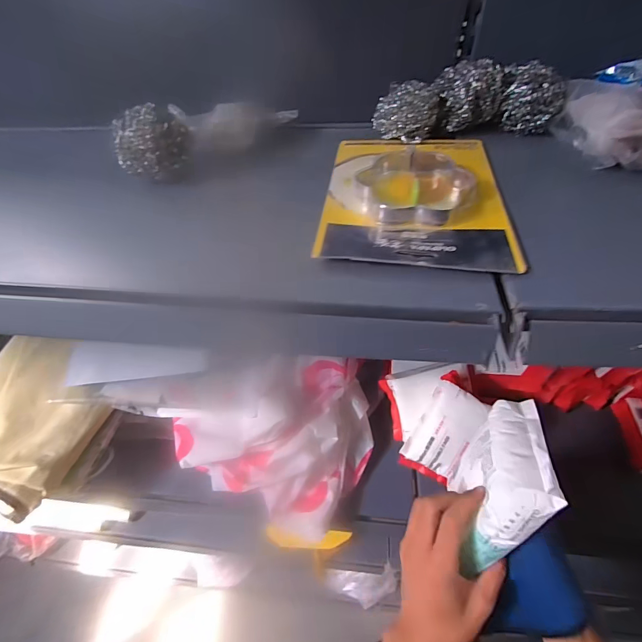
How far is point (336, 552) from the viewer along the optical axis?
883 mm

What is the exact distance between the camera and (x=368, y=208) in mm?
288

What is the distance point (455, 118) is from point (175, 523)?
1147 millimetres

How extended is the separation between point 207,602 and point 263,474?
1198 millimetres

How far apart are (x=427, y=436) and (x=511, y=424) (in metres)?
0.181

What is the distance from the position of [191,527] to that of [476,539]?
3.195 ft

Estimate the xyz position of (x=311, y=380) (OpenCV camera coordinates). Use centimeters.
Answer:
(-1.5, 9.1, 55.7)

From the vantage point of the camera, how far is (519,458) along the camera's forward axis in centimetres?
30.1

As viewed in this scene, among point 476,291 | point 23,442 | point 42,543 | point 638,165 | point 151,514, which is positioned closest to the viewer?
point 476,291

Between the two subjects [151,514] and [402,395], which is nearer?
[402,395]

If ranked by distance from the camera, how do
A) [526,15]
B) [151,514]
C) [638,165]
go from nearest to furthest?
[638,165] → [526,15] → [151,514]

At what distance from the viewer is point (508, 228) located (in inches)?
10.30

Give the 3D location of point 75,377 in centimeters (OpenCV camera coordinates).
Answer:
(-36.0, 8.2, 53.2)

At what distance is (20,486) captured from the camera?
0.455 metres

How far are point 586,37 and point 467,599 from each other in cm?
76.0

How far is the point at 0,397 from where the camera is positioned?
52.0 centimetres

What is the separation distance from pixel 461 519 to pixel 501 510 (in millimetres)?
39

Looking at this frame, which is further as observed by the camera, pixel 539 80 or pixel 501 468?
pixel 539 80

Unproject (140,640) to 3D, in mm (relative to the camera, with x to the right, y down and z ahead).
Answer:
(-619, 1100, 1245)

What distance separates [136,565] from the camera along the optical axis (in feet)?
4.356

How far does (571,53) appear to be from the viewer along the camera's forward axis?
57.1cm

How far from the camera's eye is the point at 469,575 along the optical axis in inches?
12.96

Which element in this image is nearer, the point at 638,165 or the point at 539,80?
the point at 638,165
